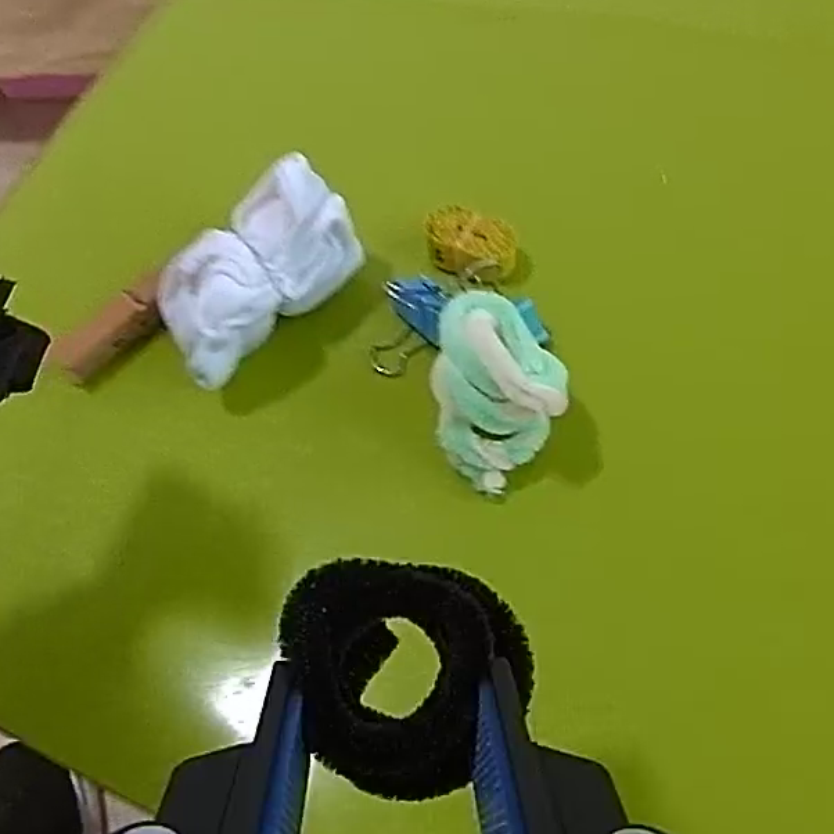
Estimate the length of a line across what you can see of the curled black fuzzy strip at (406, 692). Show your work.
Real span ≈ 3.8 cm
Edges: (406, 564), (406, 801)
Apparent span = 801 - 564 = 237 px
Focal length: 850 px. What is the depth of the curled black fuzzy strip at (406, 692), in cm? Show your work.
Depth = focal length × real span / apparent span = 850 × 3.8 / 237 = 13.6 cm
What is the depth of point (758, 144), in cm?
28.0
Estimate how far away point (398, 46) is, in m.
0.34
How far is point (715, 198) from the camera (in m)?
0.27
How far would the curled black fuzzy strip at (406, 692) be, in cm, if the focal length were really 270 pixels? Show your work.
Depth = focal length × real span / apparent span = 270 × 3.8 / 237 = 4.3 cm
